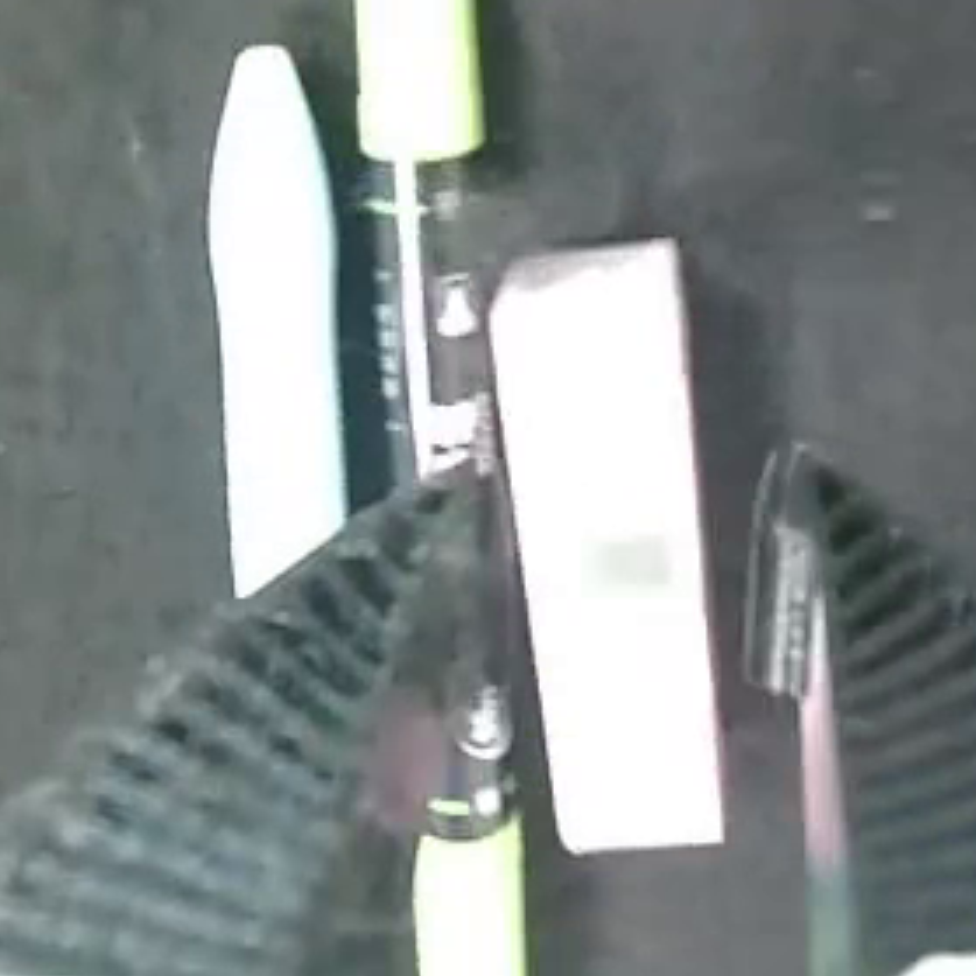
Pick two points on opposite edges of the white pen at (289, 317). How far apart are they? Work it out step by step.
Real size ≈ 1.1 cm
Opposite edges: (218, 321), (336, 316)
Size in the image = √((336 - 218)² + (321 - 316)²) = 118 px
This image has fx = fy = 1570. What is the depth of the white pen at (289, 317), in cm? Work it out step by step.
Distance = focal length · real size / size in the image = 1570 · 1.1 / 118 = 14.6 cm
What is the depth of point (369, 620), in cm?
11.0
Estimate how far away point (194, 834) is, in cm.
9.1
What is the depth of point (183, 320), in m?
0.16
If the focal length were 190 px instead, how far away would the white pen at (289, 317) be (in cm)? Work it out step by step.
Distance = focal length · real size / size in the image = 190 · 1.1 / 118 = 1.8 cm
